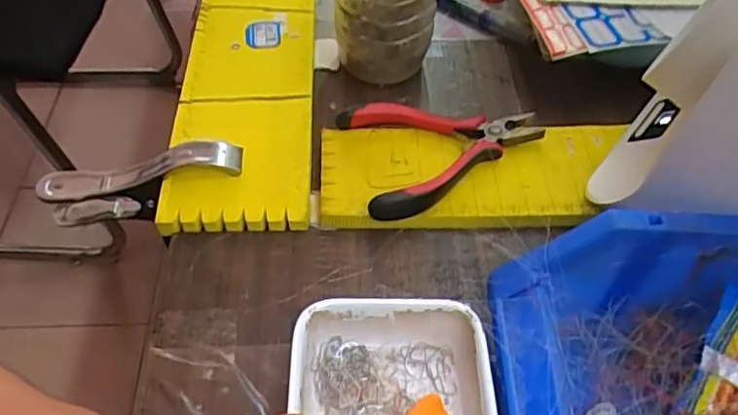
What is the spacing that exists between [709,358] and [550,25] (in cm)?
22.0

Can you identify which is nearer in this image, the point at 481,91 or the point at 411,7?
the point at 411,7

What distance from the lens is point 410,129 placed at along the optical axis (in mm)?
360

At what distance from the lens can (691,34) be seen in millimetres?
231

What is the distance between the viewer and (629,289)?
258 mm

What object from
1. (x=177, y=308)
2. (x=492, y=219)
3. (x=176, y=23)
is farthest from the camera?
(x=176, y=23)

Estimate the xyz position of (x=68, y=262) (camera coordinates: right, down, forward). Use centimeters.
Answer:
(-56.4, 10.3, 115.1)

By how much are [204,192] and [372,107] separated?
0.104 m

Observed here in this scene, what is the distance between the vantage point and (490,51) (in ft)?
1.406

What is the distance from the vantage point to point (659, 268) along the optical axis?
24.9 cm

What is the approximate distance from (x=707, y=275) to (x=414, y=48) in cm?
21.1

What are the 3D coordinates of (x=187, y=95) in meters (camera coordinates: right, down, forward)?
(-0.113, -0.069, 0.381)

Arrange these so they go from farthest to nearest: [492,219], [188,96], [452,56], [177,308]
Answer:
1. [452,56]
2. [188,96]
3. [492,219]
4. [177,308]

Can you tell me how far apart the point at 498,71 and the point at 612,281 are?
0.660 feet

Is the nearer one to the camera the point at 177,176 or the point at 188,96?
the point at 177,176

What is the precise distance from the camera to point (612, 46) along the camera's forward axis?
363mm

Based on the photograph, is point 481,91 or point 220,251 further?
point 481,91

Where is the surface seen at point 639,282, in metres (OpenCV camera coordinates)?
(0.112, 0.031, 0.255)

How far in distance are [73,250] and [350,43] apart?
0.953 m

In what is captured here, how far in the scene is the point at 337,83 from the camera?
417 millimetres

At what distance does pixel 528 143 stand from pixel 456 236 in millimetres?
72

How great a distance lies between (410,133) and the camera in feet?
1.178

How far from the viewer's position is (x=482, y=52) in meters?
0.429
